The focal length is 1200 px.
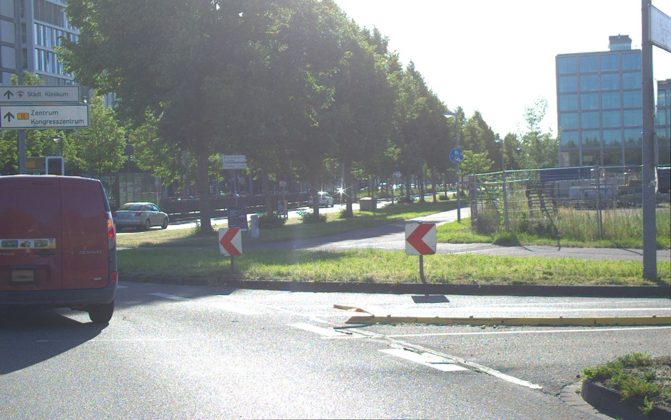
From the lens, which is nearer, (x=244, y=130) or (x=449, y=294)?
(x=449, y=294)

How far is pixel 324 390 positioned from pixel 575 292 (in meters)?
8.88

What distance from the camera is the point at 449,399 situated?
29.0 ft

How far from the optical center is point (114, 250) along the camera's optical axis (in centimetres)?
1351

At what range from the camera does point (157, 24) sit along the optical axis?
40.7m

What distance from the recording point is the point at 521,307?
1605 centimetres

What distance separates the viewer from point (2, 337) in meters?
13.1

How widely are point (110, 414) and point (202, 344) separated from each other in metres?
3.88

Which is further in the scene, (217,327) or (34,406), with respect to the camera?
(217,327)

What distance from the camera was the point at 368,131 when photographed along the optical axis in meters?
63.5

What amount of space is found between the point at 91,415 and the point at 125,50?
33338 mm

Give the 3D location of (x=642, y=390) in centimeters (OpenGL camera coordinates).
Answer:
(206, -122, -796)

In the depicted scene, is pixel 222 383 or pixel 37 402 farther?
pixel 222 383

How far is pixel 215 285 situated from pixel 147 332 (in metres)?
7.16

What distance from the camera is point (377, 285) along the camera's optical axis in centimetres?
1888

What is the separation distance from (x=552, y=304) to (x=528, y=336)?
4.06m

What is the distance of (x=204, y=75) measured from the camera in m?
40.8

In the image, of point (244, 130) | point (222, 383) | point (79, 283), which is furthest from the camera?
point (244, 130)

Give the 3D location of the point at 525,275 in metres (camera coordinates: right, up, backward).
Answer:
(3.01, -1.09, -18.76)

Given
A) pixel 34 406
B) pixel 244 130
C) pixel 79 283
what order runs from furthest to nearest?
pixel 244 130
pixel 79 283
pixel 34 406

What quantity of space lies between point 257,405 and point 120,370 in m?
2.27

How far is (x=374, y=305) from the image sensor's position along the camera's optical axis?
16838mm

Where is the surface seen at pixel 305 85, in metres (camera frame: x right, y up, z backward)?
(-0.96, 4.21, -42.15)
